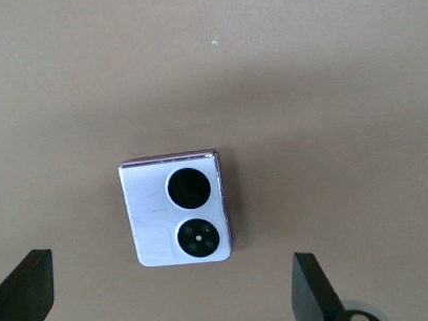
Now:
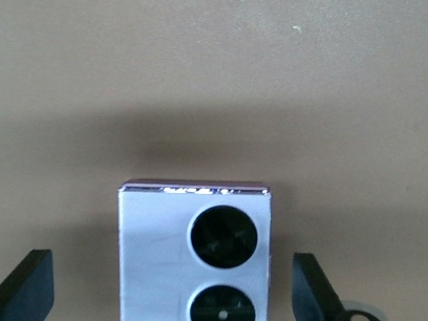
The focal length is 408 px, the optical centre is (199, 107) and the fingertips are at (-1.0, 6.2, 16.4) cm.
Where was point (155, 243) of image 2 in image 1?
[147, 199]
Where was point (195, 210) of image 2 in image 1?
[167, 174]
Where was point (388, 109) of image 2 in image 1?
[287, 86]
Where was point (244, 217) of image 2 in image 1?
[200, 173]
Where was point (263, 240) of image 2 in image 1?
[214, 187]
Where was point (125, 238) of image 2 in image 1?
[128, 198]
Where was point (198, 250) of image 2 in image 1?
[175, 199]
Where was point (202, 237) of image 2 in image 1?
[176, 190]
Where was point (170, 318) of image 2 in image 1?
[166, 244]
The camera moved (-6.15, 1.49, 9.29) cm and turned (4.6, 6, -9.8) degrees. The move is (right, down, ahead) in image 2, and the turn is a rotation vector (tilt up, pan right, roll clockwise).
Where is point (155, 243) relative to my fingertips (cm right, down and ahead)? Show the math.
In image 1: (147, 199)
Lens distortion: small
With the camera's turn undone = (147, 199) rotated by (-4.6, -6, 9.8) degrees = (83, 222)
Parallax in x = 83 - 155 = -72 px
Pixels from centre = 83 - 199 = -116 px
Depth = (focal length * move right - pixels from centre * move ahead) / parallax = (408 * (-6.15) - (-116) * 9.29) / (-72) = (-2509.2 - (-1077.64)) / (-72) = -1431.56 / (-72) = 19.9 cm
Right of the camera = (x - centre x) * depth / focal length = (155 - 199) * 19.9 / 408 = -2.1 cm
Down from the camera = (y - centre y) * depth / focal length = (243 - 107) * 19.9 / 408 = 6.6 cm
From the fingertips = (right, down, depth) - fingertips = (-2.1, 6.6, 19.9) - (-1.0, 6.2, 16.4) = (-1.1, 0.4, 3.5) cm
Between the fingers? no
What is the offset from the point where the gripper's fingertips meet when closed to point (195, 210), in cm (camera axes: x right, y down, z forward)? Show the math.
In image 1: (167, 174)
Lens distortion: small
With the camera's turn undone = (167, 174) rotated by (-4.6, -6, 9.8) degrees = (109, 199)
Parallax in x = 109 - 195 = -86 px
Pixels from centre = 109 - 199 = -90 px
Depth = (focal length * move right - pixels from centre * move ahead) / parallax = (408 * (-6.15) - (-90) * 9.29) / (-86) = (-2509.2 - (-836.1)) / (-86) = -1673.1 / (-86) = 19.5 cm
Right of the camera = (x - centre x) * depth / focal length = (195 - 199) * 19.5 / 408 = -0.2 cm
Down from the camera = (y - centre y) * depth / focal length = (210 - 107) * 19.5 / 408 = 4.9 cm
From the fingertips = (right, down, depth) - fingertips = (-0.2, 4.9, 19.5) - (-1.0, 6.2, 16.4) = (0.8, -1.3, 3.1) cm
Between the fingers? no
